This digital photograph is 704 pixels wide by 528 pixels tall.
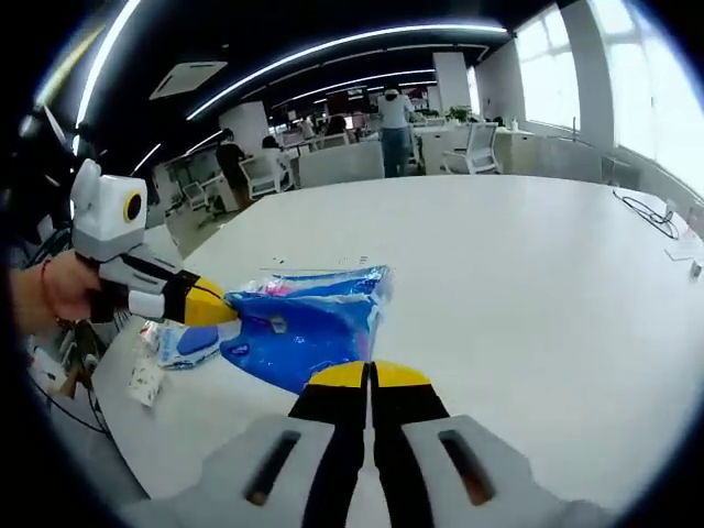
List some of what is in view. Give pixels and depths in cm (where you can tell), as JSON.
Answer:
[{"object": "white bag", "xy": [182, 341], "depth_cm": 32.7}, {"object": "small bottle", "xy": [143, 380]}]

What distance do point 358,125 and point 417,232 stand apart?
3.020 m

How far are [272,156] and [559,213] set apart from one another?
2.958 metres

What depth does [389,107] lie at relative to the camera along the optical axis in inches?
86.58

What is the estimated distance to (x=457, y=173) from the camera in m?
2.147

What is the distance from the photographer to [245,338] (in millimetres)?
157

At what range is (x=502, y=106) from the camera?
3.490 m

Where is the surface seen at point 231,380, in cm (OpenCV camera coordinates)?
(-19.8, 18.5, 26.9)

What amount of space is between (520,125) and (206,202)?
6.116 metres

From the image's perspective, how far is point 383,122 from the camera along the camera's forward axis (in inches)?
92.79

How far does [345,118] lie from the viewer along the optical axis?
285.5 cm

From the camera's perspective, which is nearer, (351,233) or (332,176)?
(351,233)

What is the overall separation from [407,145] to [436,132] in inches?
17.54

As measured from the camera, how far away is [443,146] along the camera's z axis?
8.362 feet

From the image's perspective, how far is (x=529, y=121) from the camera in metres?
2.667

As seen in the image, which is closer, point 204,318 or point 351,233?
point 204,318

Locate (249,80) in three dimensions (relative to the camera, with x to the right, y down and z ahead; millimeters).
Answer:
(-2248, -3428, 3156)

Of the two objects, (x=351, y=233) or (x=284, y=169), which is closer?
(x=351, y=233)
